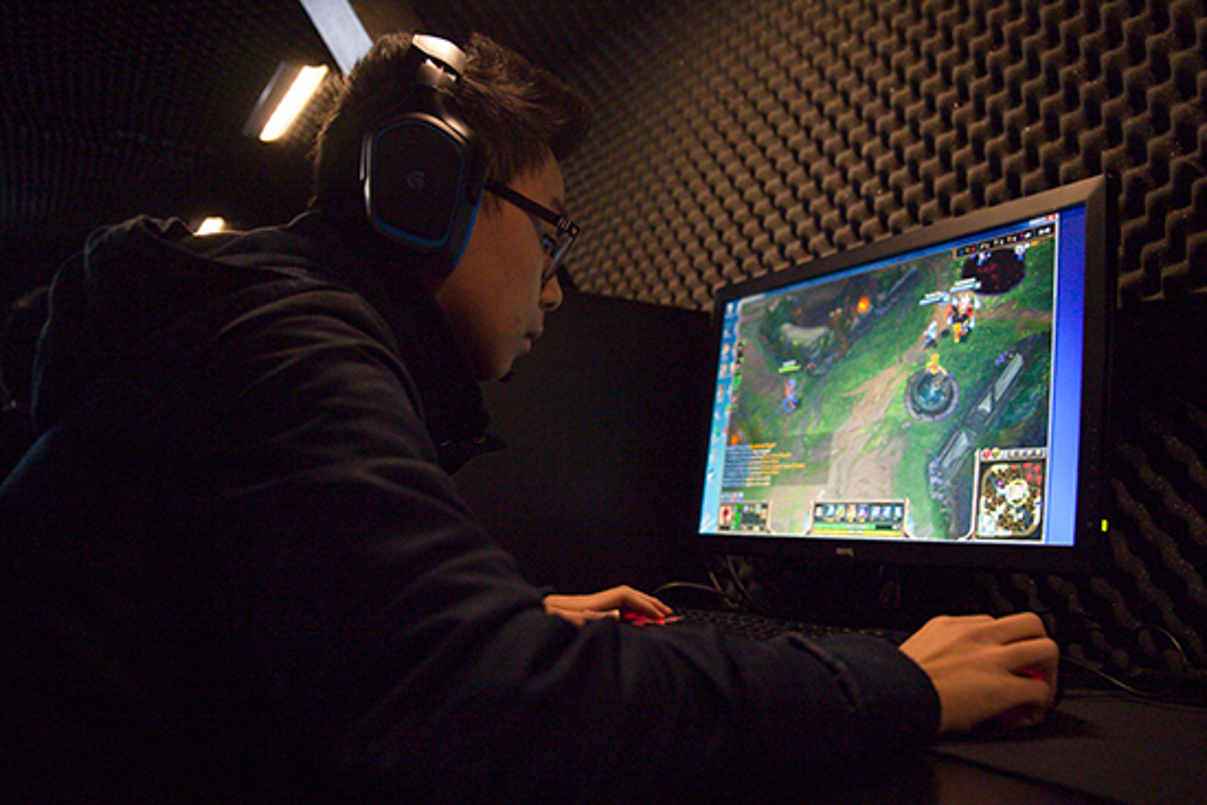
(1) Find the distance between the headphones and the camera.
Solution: 31.7 inches
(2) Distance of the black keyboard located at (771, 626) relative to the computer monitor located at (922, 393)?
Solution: 11.1 inches
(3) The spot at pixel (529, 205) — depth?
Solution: 35.9 inches
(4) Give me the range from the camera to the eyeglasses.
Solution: 37.5 inches
